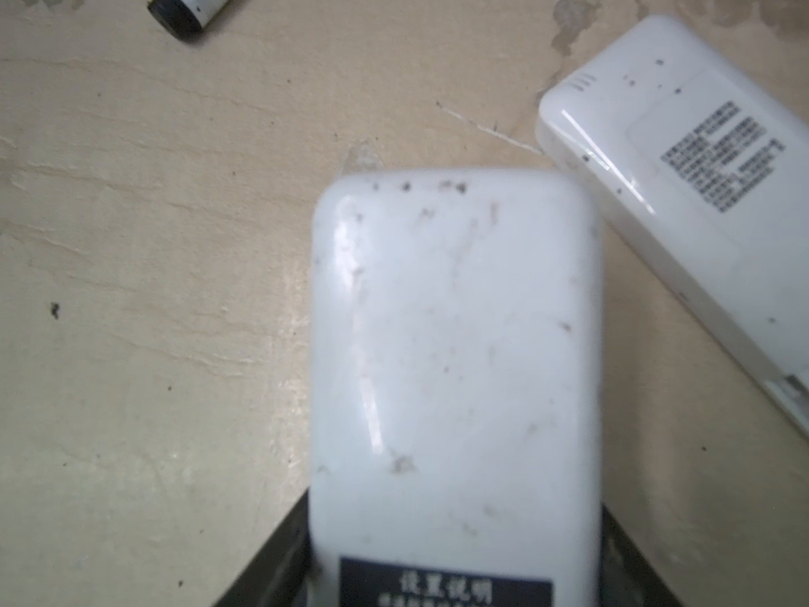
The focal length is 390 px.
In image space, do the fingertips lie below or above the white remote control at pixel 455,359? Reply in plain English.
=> The fingertips appear below the white remote control at pixel 455,359 in the frame.
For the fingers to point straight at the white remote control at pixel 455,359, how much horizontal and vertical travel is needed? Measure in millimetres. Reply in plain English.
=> The lateral and vertical move bringing the gripper in line with the white remote control at pixel 455,359 is 2 millimeters to the right and 47 millimeters up.
